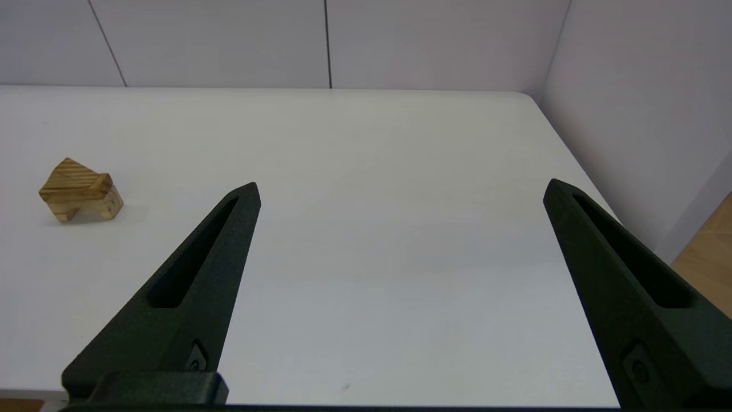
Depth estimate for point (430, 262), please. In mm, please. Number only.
403
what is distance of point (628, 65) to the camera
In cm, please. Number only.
47
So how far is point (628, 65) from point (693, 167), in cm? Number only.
17
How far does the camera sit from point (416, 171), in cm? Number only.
52
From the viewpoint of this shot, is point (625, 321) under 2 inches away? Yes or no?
No
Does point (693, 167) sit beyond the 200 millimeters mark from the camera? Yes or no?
Yes
